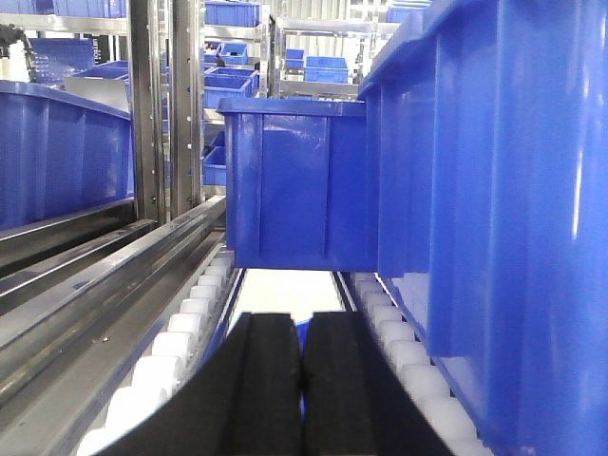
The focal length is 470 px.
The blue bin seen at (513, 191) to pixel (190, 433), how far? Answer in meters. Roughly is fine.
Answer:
0.15 meters
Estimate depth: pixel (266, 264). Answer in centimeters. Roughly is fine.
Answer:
50 centimeters
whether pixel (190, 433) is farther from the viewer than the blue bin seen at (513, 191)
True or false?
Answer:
false
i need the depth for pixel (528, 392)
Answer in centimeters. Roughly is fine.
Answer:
18 centimeters
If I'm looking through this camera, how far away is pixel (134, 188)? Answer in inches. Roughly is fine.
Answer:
33 inches
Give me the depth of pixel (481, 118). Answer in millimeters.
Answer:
197 millimeters
